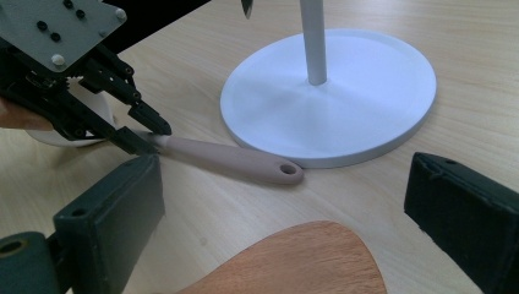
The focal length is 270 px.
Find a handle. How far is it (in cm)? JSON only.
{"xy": [258, 164], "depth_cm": 21.5}
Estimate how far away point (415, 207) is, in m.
0.086
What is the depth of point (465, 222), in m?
0.068
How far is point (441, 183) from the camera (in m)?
0.074
